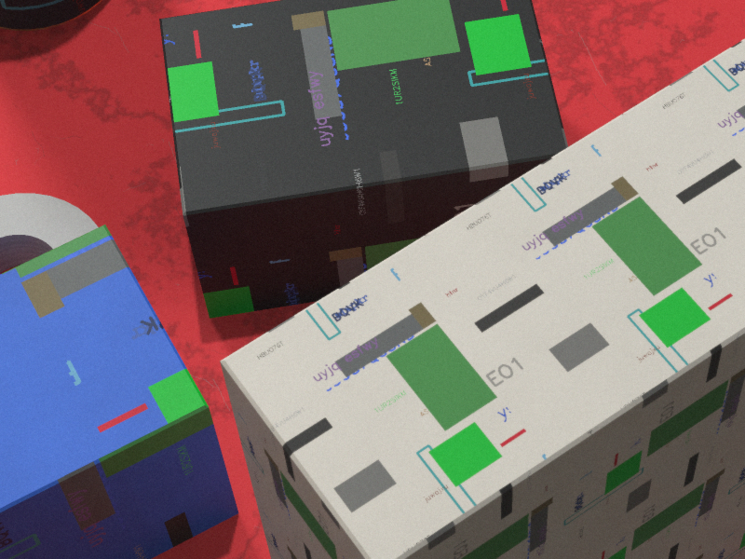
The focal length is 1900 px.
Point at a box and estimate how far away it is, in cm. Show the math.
Pixel: (345, 133)
Opposite edges: (178, 169), (558, 110)
Span in the image = √((558 - 178)² + (169 - 110)²) = 385 px
Physical span ≈ 11.8 cm
Distance = focal length · physical span / span in the image = 1900 · 11.8 / 385 = 58.2 cm
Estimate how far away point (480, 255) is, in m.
0.41
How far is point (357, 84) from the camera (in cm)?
59.7
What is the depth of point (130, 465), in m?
0.54
